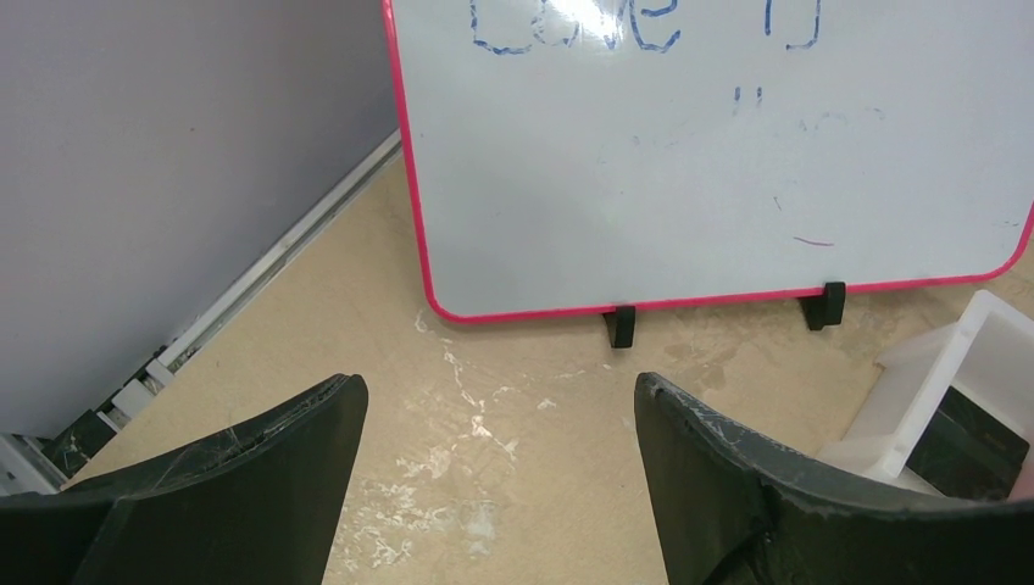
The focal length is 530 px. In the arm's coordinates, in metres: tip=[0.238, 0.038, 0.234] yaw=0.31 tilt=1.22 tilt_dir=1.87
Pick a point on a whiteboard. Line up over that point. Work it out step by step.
Whiteboard: at (701, 151)
Where the gripper would land: (498, 458)
Gap right in the image ≈ 0.122 m
Gap up in the image ≈ 0.173 m
Image right, in the arm's axes = (cos(yaw), sin(yaw)) = (cos(0.31), sin(0.31)) = (0.952, 0.305)
Image up, in the arm's axes = (-sin(yaw), cos(yaw)) = (-0.305, 0.952)
Move = gap right · image right + gap up · image up = 0.122 · (0.952, 0.305) + 0.173 · (-0.305, 0.952) = (0.063, 0.202) m
Target = tip + move = (0.238, 0.038) + (0.063, 0.202) = (0.301, 0.240) m
Distance to move = √(0.063² + 0.202²) = 0.212 m
Already lined up (within 0.02 m)? 0.212 ≥ 0.02, so no
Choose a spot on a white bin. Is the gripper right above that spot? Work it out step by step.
White bin: at (982, 368)
Where the gripper would land: (498, 458)
Gap right in the image ≈ 0.323 m
Gap up in the image ≈ 0.056 m
Image right, in the arm's axes = (cos(yaw), sin(yaw)) = (cos(0.31), sin(0.31)) = (0.952, 0.305)
Image up, in the arm's axes = (-sin(yaw), cos(yaw)) = (-0.305, 0.952)
Move = gap right · image right + gap up · image up = 0.323 · (0.952, 0.305) + 0.056 · (-0.305, 0.952) = (0.290, 0.152) m
Target = tip + move = (0.238, 0.038) + (0.290, 0.152) = (0.528, 0.190) m
Distance to move = √(0.290² + 0.152²) = 0.327 m
Lined up (within 0.02 m)? 0.327 ≥ 0.02, so no
